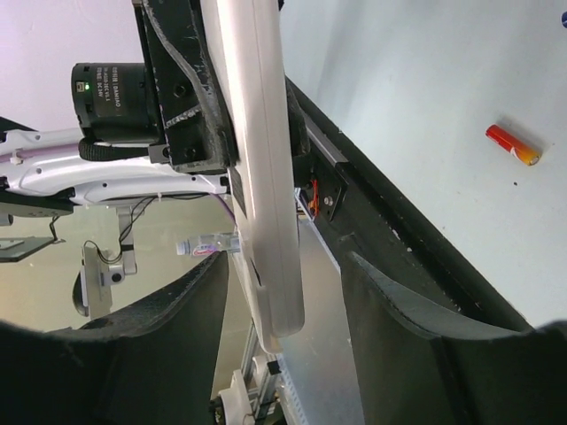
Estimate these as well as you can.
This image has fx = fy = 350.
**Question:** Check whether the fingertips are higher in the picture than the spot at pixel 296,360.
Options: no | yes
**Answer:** yes

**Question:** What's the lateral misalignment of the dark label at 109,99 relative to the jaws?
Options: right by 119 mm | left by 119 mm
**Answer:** left by 119 mm

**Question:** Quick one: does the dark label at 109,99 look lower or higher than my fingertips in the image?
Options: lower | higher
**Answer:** higher

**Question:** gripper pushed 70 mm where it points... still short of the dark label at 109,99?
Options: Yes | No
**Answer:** Yes

